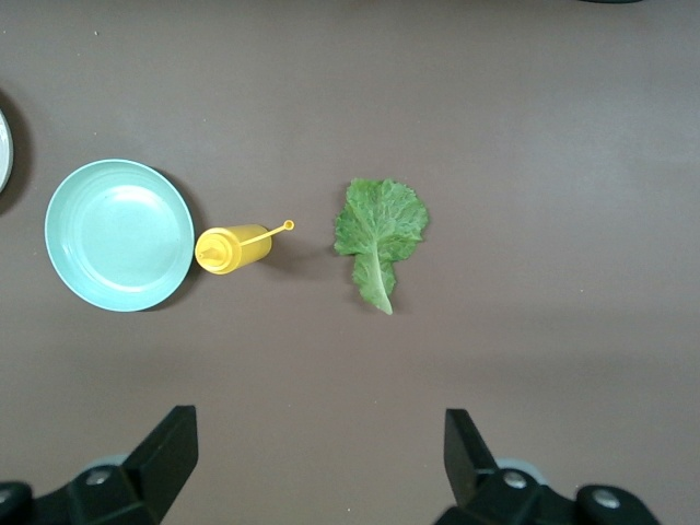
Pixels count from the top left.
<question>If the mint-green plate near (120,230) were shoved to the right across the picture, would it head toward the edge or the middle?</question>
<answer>The middle</answer>
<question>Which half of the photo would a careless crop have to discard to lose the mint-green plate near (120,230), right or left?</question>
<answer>Left</answer>
